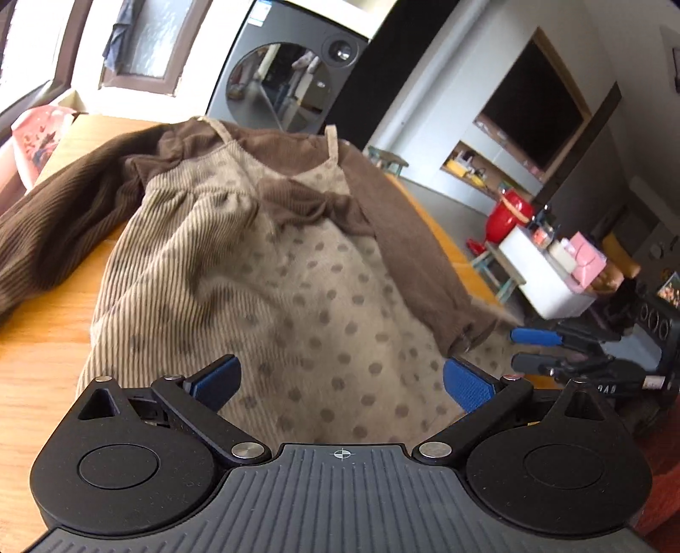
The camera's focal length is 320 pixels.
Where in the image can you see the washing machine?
(x=280, y=85)
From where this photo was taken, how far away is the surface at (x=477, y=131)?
Roughly 236.9 centimeters
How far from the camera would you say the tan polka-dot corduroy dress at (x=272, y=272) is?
Roughly 24.8 centimeters
